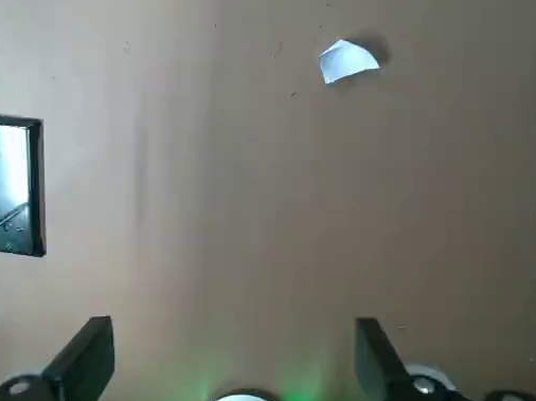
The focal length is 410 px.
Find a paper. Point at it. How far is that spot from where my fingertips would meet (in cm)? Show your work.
Where the fingertips would meet: pixel (237, 322), depth ≈ 15.6 cm
Paper: pixel (346, 59), depth ≈ 51.4 cm
Forward = object depth - fingertip depth = 51.4 - 15.6 = 35.8 cm
Right of the fingertips ≈ 11.8 cm
Down from the fingertips ≈ -20.4 cm
Straight-line distance = √(forward² + right² + down²) = √(35.8² + 11.8² + (-20.4)²) = 42.9 cm
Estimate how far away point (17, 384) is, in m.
0.096
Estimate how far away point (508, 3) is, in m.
0.501
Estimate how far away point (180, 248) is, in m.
0.609
